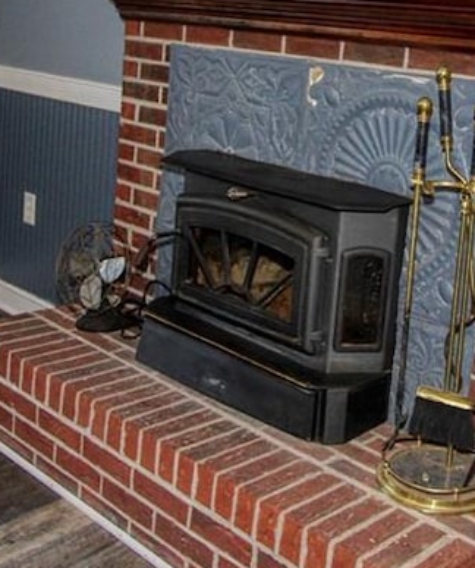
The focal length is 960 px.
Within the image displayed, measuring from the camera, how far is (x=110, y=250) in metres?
3.06

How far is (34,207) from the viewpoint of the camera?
368cm

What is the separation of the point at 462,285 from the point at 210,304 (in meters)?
0.75

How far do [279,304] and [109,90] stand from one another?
1179 millimetres

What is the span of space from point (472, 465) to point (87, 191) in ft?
6.08

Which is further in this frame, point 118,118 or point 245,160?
point 118,118

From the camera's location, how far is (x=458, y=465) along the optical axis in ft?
6.96

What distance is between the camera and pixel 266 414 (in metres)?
2.34

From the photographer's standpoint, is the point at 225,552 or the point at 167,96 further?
the point at 167,96

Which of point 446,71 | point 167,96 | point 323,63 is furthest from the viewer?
point 167,96

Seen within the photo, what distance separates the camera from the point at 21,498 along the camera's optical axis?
2515 millimetres

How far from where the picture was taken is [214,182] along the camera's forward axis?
8.53ft

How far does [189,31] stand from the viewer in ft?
9.12

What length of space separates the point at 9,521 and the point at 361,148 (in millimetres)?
1269

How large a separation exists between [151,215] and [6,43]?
1196 mm

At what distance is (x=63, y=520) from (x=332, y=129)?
119 cm

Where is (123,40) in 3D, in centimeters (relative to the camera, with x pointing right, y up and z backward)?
(-38, 81, -313)

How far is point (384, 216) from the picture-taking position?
7.44 feet

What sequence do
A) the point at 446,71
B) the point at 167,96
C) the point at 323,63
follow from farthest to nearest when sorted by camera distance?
the point at 167,96 > the point at 323,63 > the point at 446,71

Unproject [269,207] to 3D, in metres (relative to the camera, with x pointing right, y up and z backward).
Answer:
(0.08, 0.19, -2.41)

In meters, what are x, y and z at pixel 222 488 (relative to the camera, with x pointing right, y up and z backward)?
(-0.03, -0.43, -2.10)

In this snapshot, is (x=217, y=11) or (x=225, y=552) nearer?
(x=225, y=552)

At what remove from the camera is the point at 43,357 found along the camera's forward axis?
264cm
